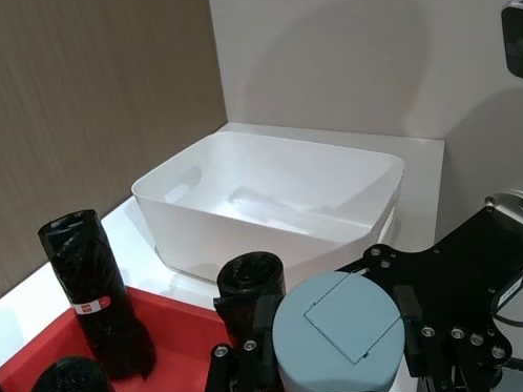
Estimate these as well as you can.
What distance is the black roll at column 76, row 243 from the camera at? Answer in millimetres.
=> 330 mm
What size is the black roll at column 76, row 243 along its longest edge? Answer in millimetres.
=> 155 mm
